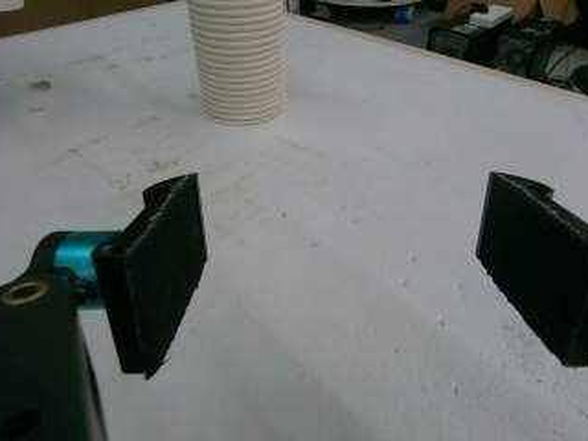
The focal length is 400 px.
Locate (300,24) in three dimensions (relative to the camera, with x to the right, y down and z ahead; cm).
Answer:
(0.9, -26.7, 54.2)

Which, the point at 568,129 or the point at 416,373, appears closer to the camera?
the point at 416,373

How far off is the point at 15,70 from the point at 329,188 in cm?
38.1

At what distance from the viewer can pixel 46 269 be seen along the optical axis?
0.268 ft

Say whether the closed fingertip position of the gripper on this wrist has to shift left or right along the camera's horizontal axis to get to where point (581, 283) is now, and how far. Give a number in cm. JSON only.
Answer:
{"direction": "right", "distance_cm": 4.0}

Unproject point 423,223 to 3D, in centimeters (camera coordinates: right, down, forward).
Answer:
(7.9, 0.2, 23.9)

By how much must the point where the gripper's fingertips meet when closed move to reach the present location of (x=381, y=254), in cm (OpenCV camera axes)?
(3.5, 1.3, 10.9)

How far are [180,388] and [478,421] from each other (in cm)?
12.1

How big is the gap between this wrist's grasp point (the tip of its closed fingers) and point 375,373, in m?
0.09

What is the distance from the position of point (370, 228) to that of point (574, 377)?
0.396ft

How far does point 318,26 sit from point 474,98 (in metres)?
0.26

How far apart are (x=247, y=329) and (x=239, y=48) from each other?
20.8cm

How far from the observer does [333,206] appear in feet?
0.83

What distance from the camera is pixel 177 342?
183mm

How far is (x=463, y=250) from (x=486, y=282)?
0.075 feet

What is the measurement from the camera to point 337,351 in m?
0.18

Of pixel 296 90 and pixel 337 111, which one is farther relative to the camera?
pixel 296 90

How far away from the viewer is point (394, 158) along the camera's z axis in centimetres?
29.2

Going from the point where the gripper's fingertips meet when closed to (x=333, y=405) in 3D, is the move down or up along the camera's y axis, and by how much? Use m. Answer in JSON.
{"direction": "down", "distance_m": 0.068}

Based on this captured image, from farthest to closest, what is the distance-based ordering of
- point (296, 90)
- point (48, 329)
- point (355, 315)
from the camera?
point (296, 90) → point (355, 315) → point (48, 329)

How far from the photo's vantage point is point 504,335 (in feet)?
0.59

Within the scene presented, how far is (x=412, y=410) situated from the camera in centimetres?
15.7

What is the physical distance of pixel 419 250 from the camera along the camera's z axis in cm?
22.2

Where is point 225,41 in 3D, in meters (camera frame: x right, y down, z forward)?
(-0.050, -0.130, 0.291)

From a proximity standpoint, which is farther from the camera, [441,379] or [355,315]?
[355,315]

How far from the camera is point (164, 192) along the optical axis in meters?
0.10

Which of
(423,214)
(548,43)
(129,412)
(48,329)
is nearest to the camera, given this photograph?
(48,329)
